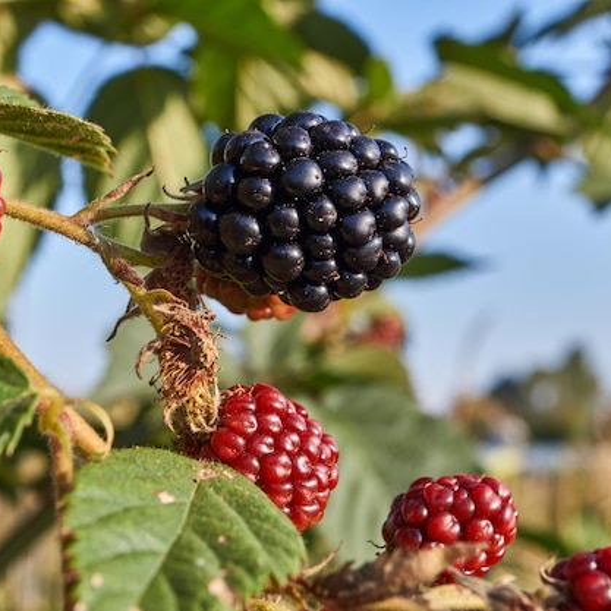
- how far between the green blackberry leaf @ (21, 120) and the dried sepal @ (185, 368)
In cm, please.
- 3.3cm
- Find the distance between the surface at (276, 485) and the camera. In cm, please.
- 16.5cm
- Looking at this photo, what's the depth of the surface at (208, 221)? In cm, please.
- 16.0cm
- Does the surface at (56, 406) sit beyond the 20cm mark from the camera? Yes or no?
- No
